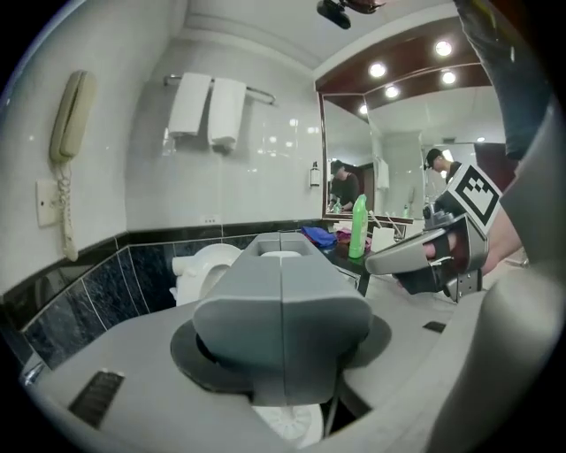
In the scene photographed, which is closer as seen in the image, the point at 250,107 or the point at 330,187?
the point at 250,107

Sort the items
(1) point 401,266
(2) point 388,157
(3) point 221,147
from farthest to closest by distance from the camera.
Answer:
(2) point 388,157
(3) point 221,147
(1) point 401,266

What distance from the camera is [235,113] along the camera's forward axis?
49.0 cm

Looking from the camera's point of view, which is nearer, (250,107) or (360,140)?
(250,107)

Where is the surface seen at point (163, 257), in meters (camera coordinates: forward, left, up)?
(0.495, 0.550, -0.154)

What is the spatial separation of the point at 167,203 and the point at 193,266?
0.331 meters

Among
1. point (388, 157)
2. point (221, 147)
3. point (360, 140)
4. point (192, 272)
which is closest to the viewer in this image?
point (192, 272)

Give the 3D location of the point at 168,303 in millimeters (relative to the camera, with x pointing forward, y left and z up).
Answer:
(512, 584, -405)

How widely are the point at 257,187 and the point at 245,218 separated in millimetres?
179

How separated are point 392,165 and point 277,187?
2.769 ft

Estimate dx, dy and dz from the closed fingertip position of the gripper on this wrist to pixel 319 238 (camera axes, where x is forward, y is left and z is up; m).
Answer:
(0.528, -0.179, -0.012)

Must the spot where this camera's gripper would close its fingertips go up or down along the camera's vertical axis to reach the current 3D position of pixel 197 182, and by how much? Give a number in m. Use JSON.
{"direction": "up", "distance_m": 0.248}

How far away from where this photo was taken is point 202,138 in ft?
1.689

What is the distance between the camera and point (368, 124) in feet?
2.649

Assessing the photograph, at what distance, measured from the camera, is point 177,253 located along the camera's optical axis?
529mm

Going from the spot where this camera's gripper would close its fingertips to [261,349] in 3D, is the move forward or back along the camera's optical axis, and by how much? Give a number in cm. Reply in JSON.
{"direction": "back", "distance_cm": 5.9}

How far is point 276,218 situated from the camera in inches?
30.74

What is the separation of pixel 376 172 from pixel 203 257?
46.34 inches

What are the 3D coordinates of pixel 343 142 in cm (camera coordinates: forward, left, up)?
(88.5, -47.9, 63.4)

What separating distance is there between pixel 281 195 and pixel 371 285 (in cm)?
62.7

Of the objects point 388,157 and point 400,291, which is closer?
point 400,291

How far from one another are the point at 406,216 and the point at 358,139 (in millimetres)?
667

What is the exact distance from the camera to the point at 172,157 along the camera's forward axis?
0.464m

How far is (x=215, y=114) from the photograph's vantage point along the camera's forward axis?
45.0 centimetres

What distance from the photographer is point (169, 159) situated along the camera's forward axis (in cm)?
45.8

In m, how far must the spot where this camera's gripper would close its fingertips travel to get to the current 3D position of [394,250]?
0.119

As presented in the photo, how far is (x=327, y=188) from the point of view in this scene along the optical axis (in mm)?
945
